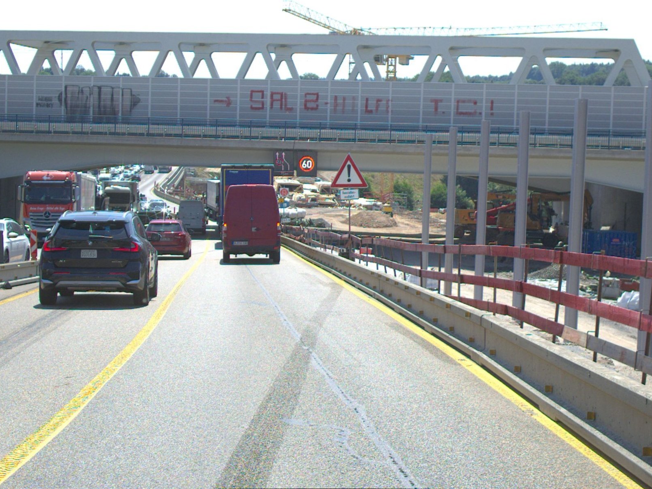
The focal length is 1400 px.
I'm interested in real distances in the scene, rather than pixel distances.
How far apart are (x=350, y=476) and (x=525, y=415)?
293 cm

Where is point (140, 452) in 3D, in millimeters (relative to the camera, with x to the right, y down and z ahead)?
(-1194, 1331, 8983)

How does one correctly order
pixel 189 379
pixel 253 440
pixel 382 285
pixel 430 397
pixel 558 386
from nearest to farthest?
pixel 253 440, pixel 558 386, pixel 430 397, pixel 189 379, pixel 382 285

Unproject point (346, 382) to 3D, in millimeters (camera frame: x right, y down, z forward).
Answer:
(197, 1278, 13056)

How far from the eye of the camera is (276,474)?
8318 millimetres

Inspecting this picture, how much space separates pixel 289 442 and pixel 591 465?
2106mm

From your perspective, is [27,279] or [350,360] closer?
[350,360]

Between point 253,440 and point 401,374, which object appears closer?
point 253,440

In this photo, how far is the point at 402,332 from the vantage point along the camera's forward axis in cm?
1867

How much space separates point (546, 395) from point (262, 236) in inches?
1378

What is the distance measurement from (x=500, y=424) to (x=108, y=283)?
42.4 ft

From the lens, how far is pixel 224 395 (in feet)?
39.2

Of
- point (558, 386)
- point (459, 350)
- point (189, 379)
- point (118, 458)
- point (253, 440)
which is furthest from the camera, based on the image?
point (459, 350)

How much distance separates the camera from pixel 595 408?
387 inches

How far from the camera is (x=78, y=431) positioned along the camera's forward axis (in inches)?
391

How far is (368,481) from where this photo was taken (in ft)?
26.9

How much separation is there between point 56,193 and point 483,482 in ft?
209

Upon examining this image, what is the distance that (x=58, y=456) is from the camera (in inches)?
348

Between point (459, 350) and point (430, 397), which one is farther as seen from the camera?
point (459, 350)

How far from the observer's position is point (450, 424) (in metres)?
10.4

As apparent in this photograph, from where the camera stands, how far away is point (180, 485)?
7933 millimetres

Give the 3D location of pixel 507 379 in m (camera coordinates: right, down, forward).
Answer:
(1.74, 1.28, 13.36)

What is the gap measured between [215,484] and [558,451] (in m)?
2.48
